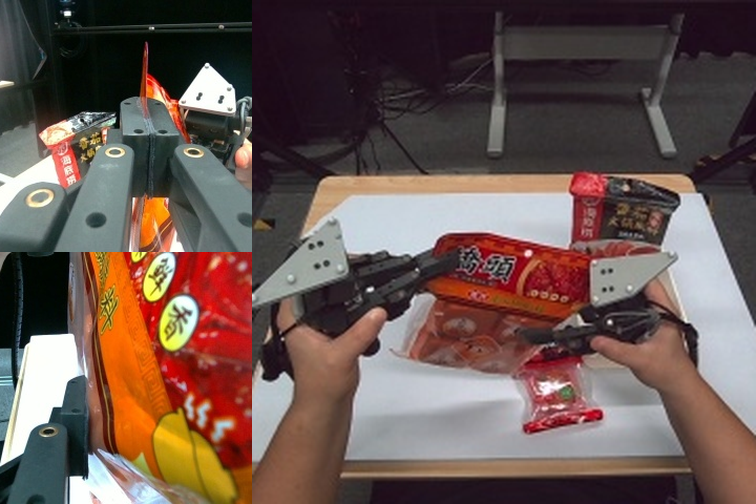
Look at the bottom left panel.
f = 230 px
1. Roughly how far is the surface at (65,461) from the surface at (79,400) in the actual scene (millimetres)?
about 36 mm
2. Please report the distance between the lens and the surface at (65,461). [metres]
about 0.065 m
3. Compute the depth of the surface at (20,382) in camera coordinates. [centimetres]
about 36.6 cm
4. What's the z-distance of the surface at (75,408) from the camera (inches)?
about 3.6 in
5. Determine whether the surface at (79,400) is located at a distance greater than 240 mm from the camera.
no
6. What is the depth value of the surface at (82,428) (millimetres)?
about 87 mm
